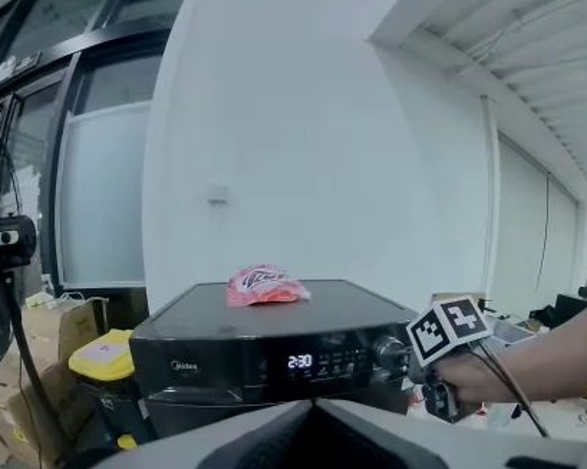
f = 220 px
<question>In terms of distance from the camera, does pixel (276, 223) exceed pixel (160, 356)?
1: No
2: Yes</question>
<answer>2</answer>
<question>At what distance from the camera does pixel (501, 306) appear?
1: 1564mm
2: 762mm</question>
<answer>1</answer>
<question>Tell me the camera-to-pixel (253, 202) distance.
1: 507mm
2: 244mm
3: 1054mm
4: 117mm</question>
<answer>3</answer>
